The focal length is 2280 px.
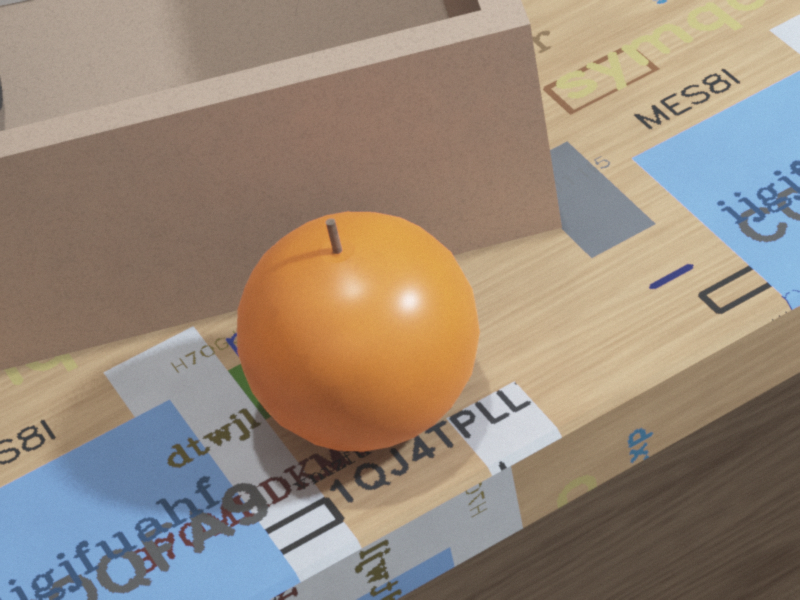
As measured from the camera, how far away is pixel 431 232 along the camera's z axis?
2.136 feet

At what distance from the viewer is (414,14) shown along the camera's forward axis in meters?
0.738

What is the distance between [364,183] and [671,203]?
0.092 m

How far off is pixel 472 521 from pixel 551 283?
78mm

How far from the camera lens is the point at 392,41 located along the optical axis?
61.2cm

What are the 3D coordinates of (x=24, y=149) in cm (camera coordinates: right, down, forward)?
(-10.0, -4.0, 60.5)

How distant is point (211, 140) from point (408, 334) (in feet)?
0.279

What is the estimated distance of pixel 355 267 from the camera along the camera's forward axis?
576 mm

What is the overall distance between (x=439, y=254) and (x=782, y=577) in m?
0.809

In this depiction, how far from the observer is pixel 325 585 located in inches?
23.23

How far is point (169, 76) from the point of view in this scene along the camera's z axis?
0.736m

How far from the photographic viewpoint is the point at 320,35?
2.421ft

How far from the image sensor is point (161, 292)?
2.122 ft

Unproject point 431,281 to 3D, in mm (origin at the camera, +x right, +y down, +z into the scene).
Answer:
(8, -5, 579)

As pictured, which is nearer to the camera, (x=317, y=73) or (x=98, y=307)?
(x=317, y=73)

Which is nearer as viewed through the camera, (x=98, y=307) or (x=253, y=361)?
(x=253, y=361)

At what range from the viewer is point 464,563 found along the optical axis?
1394mm

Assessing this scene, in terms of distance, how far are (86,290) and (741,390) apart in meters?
0.186

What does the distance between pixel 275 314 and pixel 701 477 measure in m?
0.869

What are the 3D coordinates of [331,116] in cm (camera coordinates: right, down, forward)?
(-1.9, -5.0, 61.6)
